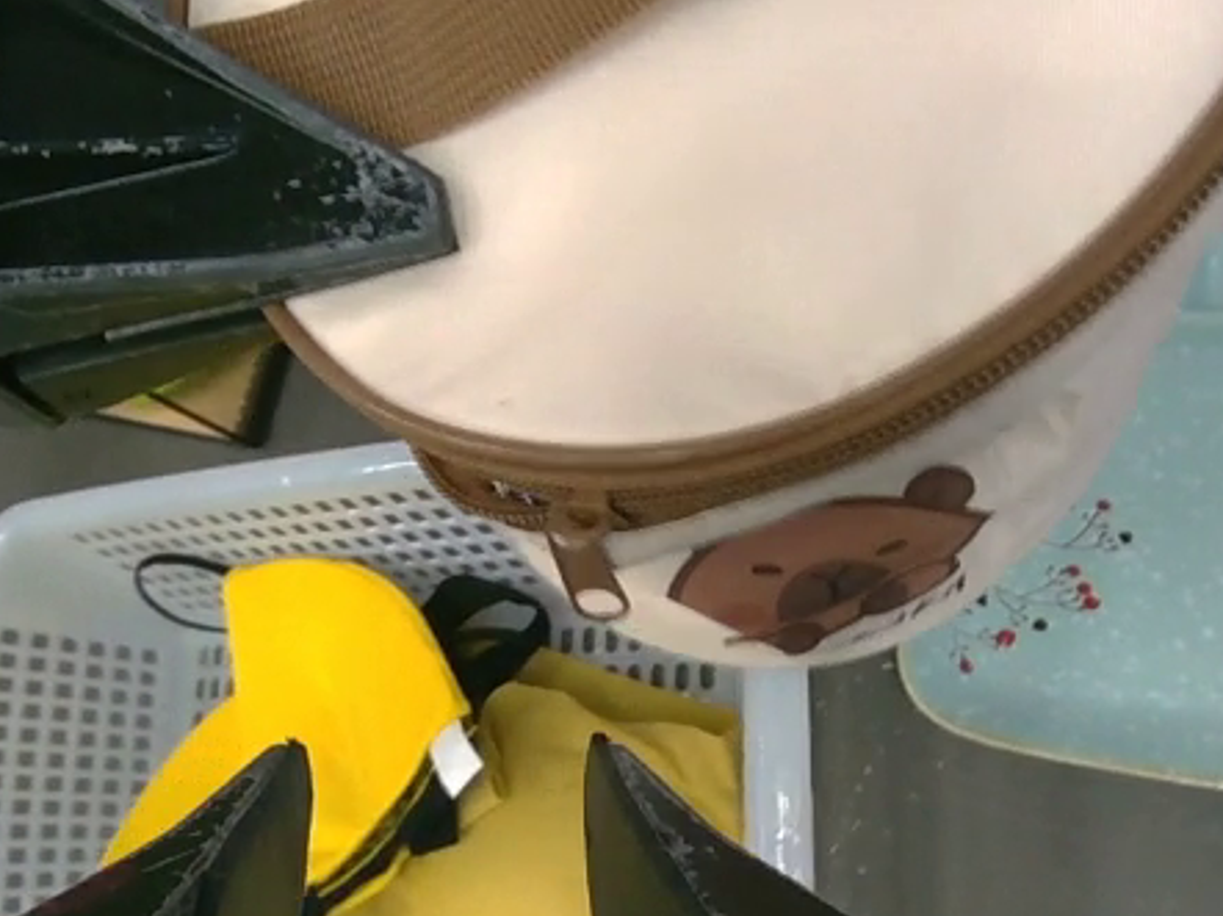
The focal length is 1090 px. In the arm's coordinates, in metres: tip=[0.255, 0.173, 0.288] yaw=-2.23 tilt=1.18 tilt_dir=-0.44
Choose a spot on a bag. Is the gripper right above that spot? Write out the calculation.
Bag: pixel (834, 228)
Where the gripper would land: (820, 847)
Offset right in the picture: about 0.058 m
Offset up in the picture: about 0.066 m
Picture right, in the arm's axes = (cos(yaw), sin(yaw)) = (cos(-2.23), sin(-2.23)) = (-0.612, -0.790)
Picture up, in the arm's axes = (-sin(yaw), cos(yaw)) = (0.790, -0.612)
Move = offset right * picture right + offset up * picture up = 0.058 * (-0.612, -0.790) + 0.066 * (0.790, -0.612) = (0.017, -0.086) m
Goal = tip + move = (0.255, 0.173) + (0.017, -0.086) = (0.272, 0.087) m
Distance to move = sqrt(0.017^2 + (-0.086)^2) = 0.088 m
Lined up (within 0.02 m)? 0.088 >= 0.02, so no
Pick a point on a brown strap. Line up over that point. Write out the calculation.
Brown strap: pixel (413, 48)
Where the gripper would land: (820, 847)
Offset right in the picture: about 0.000 m
Offset up in the picture: about 0.108 m
Picture right, in the arm's axes = (cos(yaw), sin(yaw)) = (cos(-2.23), sin(-2.23)) = (-0.612, -0.790)
Picture up, in the arm's axes = (-sin(yaw), cos(yaw)) = (0.790, -0.612)
Move = offset right * picture right + offset up * picture up = 0.000 * (-0.612, -0.790) + 0.108 * (0.790, -0.612) = (0.085, -0.066) m
Goal = tip + move = (0.255, 0.173) + (0.085, -0.066) = (0.340, 0.107) m
Distance to move = sqrt(0.085^2 + (-0.066)^2) = 0.108 m
Already lined up (within 0.02 m)? 0.108 >= 0.02, so no
